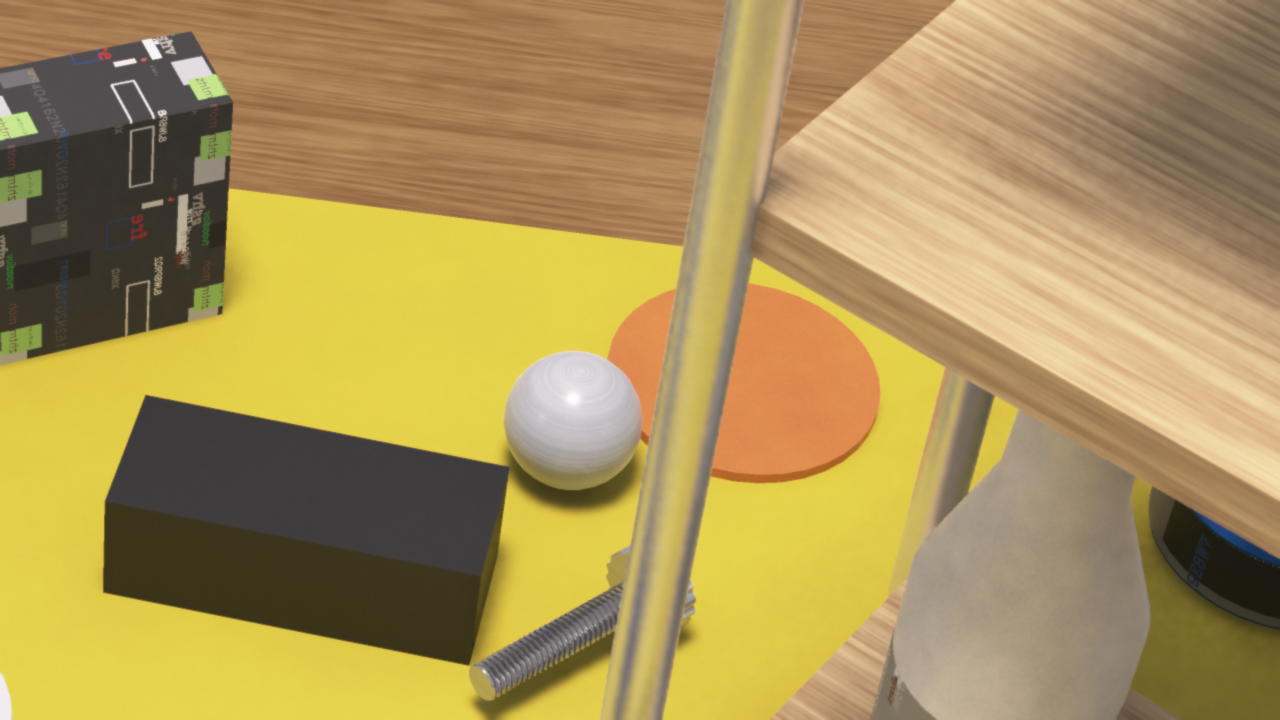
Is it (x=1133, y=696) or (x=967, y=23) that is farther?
(x=1133, y=696)

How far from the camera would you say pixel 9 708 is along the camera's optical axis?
813mm

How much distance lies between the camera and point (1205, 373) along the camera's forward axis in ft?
2.344

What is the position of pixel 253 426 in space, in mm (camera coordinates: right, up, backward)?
(-114, -20, -992)

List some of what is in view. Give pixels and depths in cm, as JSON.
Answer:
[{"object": "bottle", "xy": [1024, 594], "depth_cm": 79.3}, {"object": "block", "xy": [303, 529], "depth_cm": 96.4}]

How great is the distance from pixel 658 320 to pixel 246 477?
0.583 ft

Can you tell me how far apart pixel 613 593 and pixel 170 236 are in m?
0.184

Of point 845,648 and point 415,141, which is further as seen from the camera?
point 415,141

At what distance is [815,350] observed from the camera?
1.097 m

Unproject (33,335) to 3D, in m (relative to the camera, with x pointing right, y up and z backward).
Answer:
(-0.189, 0.008, -1.048)

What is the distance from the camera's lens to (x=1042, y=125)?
0.769 metres

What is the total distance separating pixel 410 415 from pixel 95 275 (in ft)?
0.352

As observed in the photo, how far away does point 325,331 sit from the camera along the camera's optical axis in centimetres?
108.1

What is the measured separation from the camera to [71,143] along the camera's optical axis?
100.1 centimetres

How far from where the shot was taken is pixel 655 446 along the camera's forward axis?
2.585 feet

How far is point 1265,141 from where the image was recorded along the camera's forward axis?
77.4 centimetres

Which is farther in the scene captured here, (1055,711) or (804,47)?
(804,47)

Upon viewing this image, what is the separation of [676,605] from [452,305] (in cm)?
29.3
